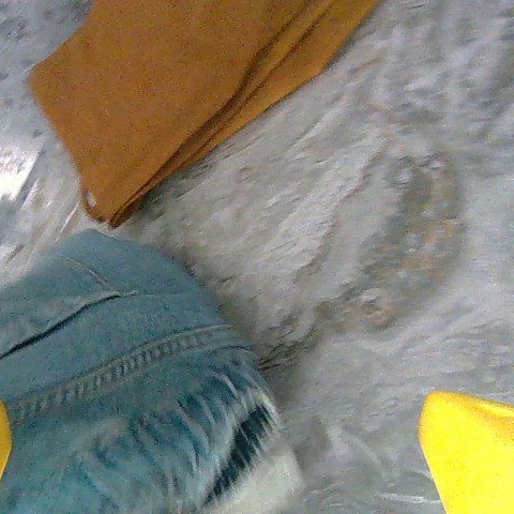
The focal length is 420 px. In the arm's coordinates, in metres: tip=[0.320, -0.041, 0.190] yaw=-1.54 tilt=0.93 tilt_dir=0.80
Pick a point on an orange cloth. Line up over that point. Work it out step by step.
Orange cloth: at (157, 79)
Spot straight below the gripper: (442, 362)
Error right in the picture ≈ -0.176 m
Error up in the picture ≈ 0.225 m
Picture right, in the arm's axes = (cos(yaw), sin(yaw)) = (cos(-1.54), sin(-1.54)) = (0.031, -1.000)
Picture up, in the arm's axes = (-sin(yaw), cos(yaw)) = (1.000, 0.031)
Move = error right · picture right + error up · picture up = -0.176 · (0.031, -1.000) + 0.225 · (1.000, 0.031) = (0.220, 0.183) m
New position = tip + move = (0.320, -0.041) + (0.220, 0.183) = (0.540, 0.142) m
Distance to move = √(0.220² + 0.183²) = 0.286 m
Lined up already (within 0.02 m)? 0.286 ≥ 0.02, so no
